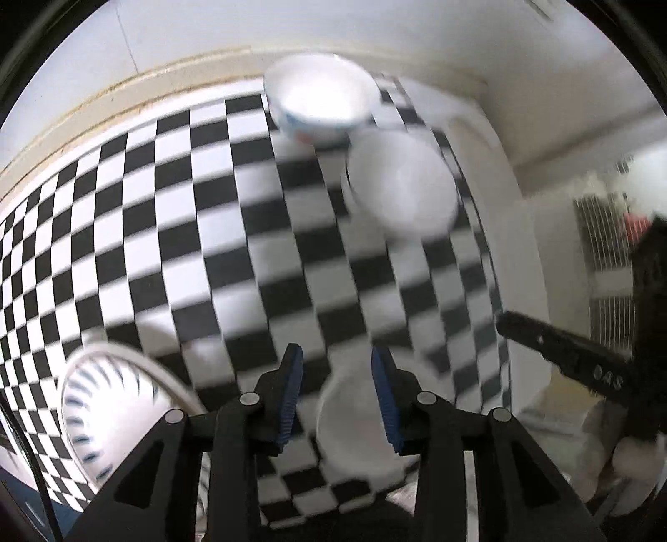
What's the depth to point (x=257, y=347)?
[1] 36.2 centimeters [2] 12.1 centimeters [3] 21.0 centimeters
3
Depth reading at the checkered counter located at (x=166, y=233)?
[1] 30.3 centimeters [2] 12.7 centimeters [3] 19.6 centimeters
3
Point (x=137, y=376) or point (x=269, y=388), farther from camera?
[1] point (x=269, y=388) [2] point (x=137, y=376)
2
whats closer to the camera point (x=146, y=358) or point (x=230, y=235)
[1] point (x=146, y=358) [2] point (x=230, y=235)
1
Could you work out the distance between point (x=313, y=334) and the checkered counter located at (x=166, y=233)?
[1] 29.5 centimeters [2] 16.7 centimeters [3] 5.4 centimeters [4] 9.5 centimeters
2
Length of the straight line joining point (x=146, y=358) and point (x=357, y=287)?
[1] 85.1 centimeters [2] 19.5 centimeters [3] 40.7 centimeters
2
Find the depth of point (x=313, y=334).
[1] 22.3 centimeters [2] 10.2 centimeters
1
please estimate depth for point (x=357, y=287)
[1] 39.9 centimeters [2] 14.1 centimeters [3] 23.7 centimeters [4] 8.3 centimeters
3
